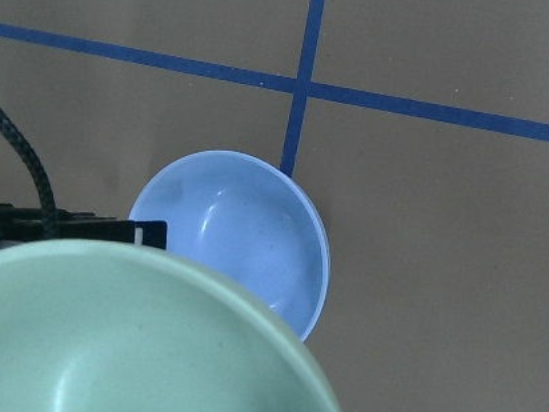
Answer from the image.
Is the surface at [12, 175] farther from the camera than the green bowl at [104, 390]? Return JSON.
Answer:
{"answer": true}
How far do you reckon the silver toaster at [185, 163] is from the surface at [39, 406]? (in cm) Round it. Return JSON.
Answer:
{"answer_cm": null}
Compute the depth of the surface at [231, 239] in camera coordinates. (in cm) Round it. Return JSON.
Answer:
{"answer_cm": 42}
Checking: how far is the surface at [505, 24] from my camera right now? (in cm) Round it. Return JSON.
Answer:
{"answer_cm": 36}
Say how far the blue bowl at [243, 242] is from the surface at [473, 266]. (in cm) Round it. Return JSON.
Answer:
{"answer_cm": 15}
